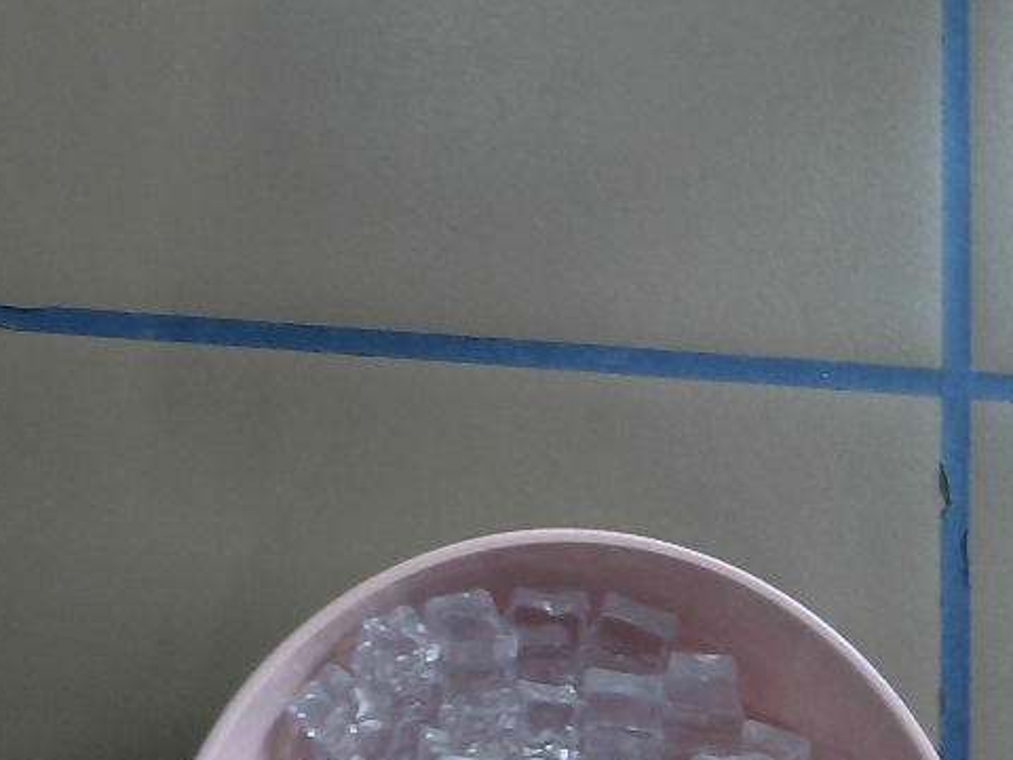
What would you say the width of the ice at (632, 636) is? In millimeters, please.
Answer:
23 mm
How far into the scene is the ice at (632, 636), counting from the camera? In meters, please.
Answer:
0.293 m
